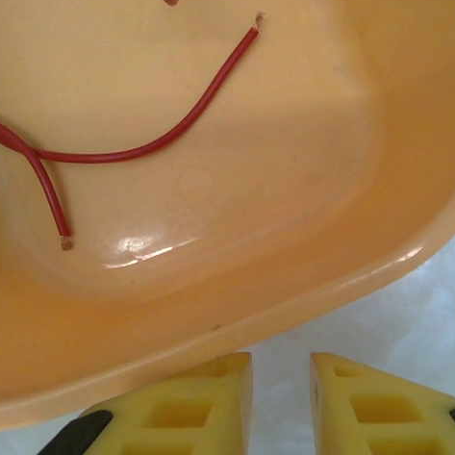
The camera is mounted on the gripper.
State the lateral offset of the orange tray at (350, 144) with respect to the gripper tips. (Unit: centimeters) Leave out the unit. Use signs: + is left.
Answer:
-2.5
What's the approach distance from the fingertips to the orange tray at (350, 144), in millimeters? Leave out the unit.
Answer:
65
